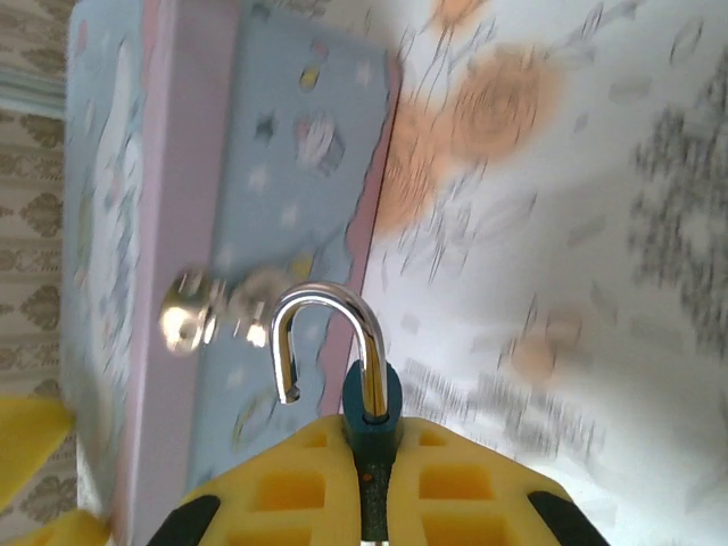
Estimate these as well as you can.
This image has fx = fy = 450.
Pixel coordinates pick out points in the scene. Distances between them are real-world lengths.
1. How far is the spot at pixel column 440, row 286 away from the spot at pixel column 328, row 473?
3.1 inches
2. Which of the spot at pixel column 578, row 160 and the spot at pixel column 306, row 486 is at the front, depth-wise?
The spot at pixel column 306, row 486
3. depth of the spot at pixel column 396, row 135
6.0 inches
